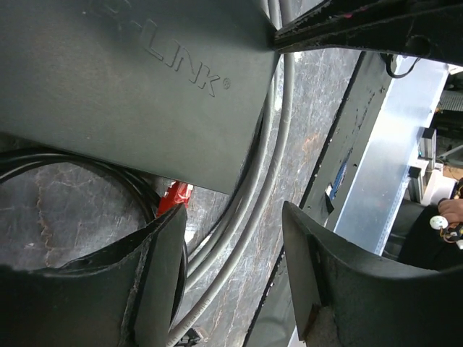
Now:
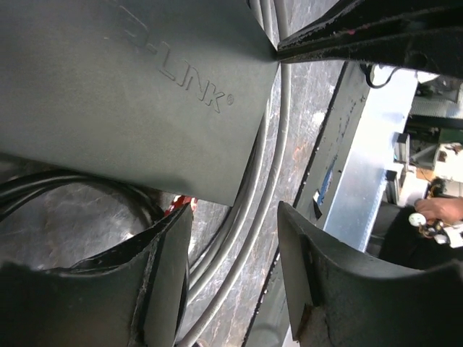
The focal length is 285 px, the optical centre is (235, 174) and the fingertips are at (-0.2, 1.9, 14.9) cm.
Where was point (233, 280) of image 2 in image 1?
[236, 271]
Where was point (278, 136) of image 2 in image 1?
[280, 126]
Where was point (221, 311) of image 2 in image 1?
[222, 301]
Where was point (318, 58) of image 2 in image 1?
[315, 46]
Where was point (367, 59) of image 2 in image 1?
[365, 46]
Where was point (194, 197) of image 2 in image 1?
[187, 183]
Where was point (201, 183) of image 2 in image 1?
[195, 169]
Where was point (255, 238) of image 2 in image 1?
[259, 230]
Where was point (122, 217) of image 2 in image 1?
[116, 200]
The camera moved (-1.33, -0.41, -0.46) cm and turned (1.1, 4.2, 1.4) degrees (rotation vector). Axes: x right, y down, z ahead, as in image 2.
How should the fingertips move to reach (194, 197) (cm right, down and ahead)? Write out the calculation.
Same point in image 1: (187, 183)
Lens distortion: small
Without the rotation = (187, 183) rotated by (-1.1, -4.2, -1.4) degrees = (165, 190)
Shift in x = 165 - 194 = -29 px
Pixels from centre = 165 - 235 = -70 px
Depth = (focal length · move right - pixels from centre · move ahead) / shift = (285 · (-1.33) - (-70) · (-0.46)) / (-29) = (-379.05 - 32.2) / (-29) = -411.25 / (-29) = 14.2 cm
Right of the camera = (x - centre x) · depth / focal length = (194 - 235) · 14.2 / 285 = -2.0 cm
Down from the camera = (y - centre y) · depth / focal length = (197 - 174) · 14.2 / 285 = 1.1 cm
From the fingertips = (right, down, depth) - fingertips = (-2.0, 1.1, 14.2) - (-0.2, 1.9, 14.9) = (-1.8, -0.8, -0.7) cm
Is that point where the fingertips would close? maybe
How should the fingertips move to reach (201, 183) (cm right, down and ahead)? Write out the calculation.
Same point in image 1: (195, 169)
Lens distortion: small
Without the rotation = (195, 169) rotated by (-1.1, -4.2, -1.4) degrees = (173, 176)
Shift in x = 173 - 201 = -28 px
Pixels from centre = 173 - 235 = -62 px
Depth = (focal length · move right - pixels from centre · move ahead) / shift = (285 · (-1.33) - (-62) · (-0.46)) / (-28) = (-379.05 - 28.52) / (-28) = -407.57 / (-28) = 14.6 cm
Right of the camera = (x - centre x) · depth / focal length = (201 - 235) · 14.6 / 285 = -1.7 cm
Down from the camera = (y - centre y) · depth / focal length = (183 - 174) · 14.6 / 285 = 0.5 cm
From the fingertips = (right, down, depth) - fingertips = (-1.7, 0.5, 14.6) - (-0.2, 1.9, 14.9) = (-1.5, -1.4, -0.3) cm
Is that point where the fingertips would close? maybe
